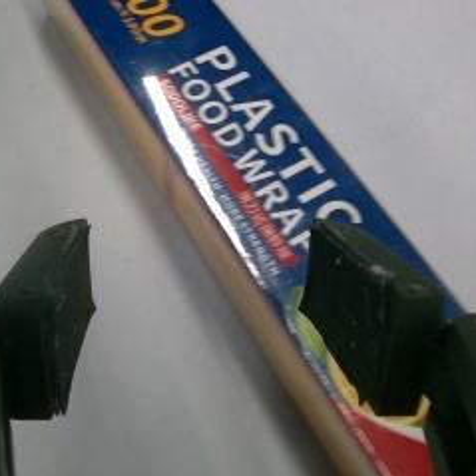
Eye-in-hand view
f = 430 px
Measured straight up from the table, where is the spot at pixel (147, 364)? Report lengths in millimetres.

The spot at pixel (147, 364) is 0 mm above the table.

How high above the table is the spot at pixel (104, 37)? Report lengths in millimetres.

Relative to the table, the height of the spot at pixel (104, 37) is 52 mm.

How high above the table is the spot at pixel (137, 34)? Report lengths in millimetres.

Relative to the table, the height of the spot at pixel (137, 34) is 52 mm.

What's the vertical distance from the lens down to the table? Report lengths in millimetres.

The lens's height over the table is 181 mm.

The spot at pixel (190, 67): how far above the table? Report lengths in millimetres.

Relative to the table, the height of the spot at pixel (190, 67) is 53 mm.

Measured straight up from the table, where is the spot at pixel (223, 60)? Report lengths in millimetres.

Relative to the table, the height of the spot at pixel (223, 60) is 53 mm.

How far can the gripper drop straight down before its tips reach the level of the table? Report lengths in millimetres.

To bring its tips level with the table, the hand must descend 74 mm.

